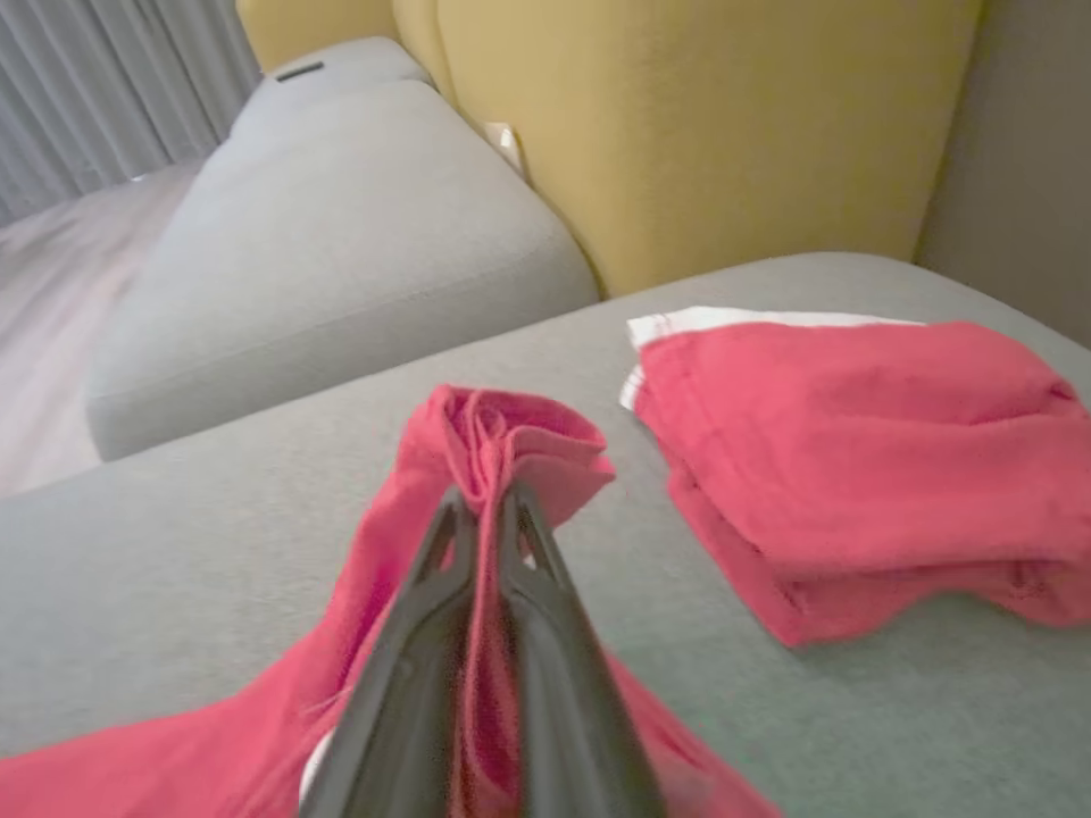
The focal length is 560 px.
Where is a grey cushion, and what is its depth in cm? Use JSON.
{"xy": [361, 248], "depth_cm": 59.3}
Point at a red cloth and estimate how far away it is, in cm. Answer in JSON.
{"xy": [902, 473], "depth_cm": 18.9}
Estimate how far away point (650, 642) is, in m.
0.201
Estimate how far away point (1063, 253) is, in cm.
43.4
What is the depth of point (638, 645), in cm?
20.0
